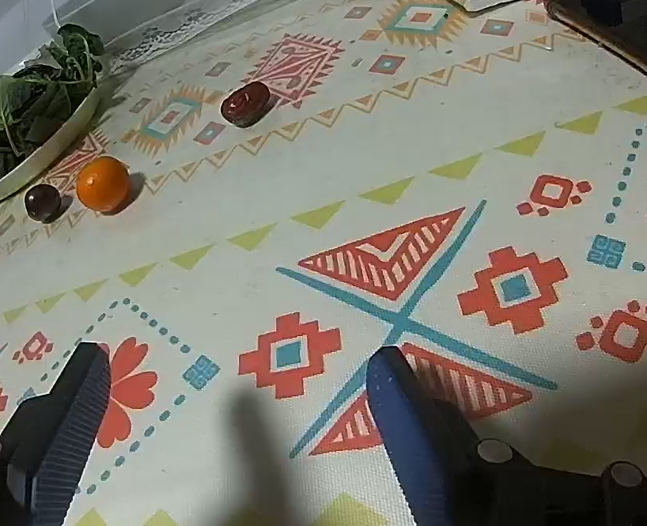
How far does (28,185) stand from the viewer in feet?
1.119

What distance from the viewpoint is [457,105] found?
21.3cm

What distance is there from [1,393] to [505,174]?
0.251m

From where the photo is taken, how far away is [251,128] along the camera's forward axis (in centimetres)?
26.2

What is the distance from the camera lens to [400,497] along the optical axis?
12.2 centimetres

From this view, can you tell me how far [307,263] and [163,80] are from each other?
262 mm

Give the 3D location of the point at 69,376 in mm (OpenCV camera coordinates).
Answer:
(-54, 26, 93)

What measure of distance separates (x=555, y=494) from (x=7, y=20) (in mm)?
676

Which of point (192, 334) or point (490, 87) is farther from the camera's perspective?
point (490, 87)

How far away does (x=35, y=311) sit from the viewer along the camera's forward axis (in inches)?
9.00

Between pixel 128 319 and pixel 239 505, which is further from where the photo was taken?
pixel 128 319

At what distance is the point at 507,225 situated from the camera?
6.47 inches

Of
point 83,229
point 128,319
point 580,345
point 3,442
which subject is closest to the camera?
point 3,442

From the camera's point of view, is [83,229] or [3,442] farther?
[83,229]

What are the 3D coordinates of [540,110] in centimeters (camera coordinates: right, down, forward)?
(9.8, -6.4, 19.2)

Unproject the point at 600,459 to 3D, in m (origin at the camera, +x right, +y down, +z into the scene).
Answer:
(0.076, 0.053, 0.107)

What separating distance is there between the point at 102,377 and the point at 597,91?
0.221 metres

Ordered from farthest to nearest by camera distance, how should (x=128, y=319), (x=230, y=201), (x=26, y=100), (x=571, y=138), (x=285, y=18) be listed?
(x=285, y=18)
(x=26, y=100)
(x=230, y=201)
(x=128, y=319)
(x=571, y=138)

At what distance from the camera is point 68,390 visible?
8.8 cm

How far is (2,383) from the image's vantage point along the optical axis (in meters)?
0.202

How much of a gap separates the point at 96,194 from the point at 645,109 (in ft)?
0.913

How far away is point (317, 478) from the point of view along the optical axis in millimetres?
133

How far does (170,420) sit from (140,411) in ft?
0.050
